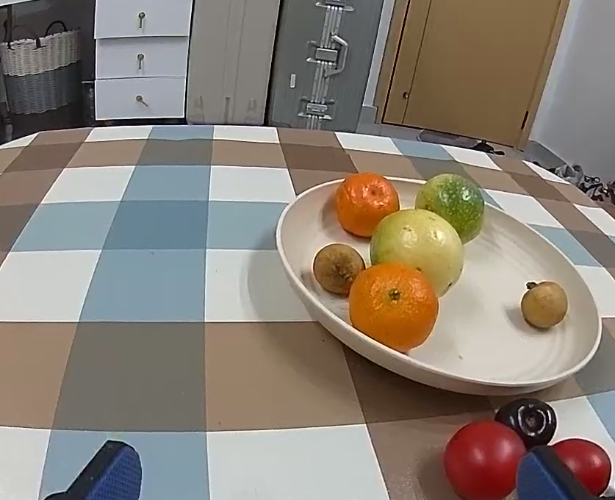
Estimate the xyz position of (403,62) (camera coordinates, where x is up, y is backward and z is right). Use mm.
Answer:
(1077, -2381, 527)

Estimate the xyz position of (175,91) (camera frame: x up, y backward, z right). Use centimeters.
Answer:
(69.6, -182.0, -56.5)

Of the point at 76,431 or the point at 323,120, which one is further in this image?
the point at 323,120

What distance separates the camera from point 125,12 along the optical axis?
1.59 meters

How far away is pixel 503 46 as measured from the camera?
234.5 centimetres

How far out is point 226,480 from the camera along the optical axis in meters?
0.18

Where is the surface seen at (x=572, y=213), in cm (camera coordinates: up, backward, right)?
(6.0, -53.1, 35.2)

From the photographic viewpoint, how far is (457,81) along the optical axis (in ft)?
8.06

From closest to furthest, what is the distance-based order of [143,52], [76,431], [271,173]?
[76,431] → [271,173] → [143,52]

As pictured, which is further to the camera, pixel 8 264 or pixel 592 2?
pixel 592 2

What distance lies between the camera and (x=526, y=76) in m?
2.46

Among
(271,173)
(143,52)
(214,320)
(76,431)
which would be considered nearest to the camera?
(76,431)

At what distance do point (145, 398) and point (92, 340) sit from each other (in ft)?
0.18

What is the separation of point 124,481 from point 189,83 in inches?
76.32

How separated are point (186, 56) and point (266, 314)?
176.3cm

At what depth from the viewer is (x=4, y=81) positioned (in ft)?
5.60

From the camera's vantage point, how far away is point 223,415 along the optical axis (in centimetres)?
21.3

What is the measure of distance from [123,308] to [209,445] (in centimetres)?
11.4

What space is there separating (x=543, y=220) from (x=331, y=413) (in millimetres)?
394

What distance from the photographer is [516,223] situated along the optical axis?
38.2cm

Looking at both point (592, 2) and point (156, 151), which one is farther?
point (592, 2)

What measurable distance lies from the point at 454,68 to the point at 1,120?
2.46 metres

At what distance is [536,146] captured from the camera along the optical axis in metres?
2.71
